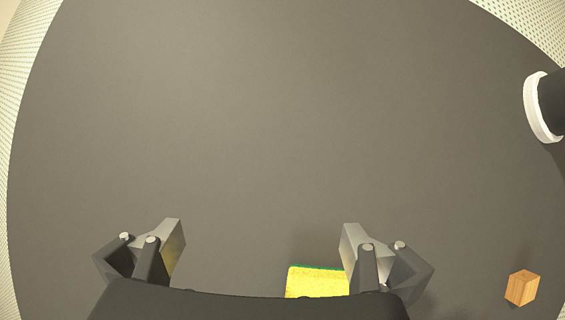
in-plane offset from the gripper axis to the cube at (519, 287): right by 275 mm; down by 109 mm
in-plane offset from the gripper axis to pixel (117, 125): left by 169 mm; up by 33 mm
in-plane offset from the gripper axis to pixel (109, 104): left by 188 mm; up by 57 mm
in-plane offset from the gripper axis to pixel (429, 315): right by 161 mm; down by 136 mm
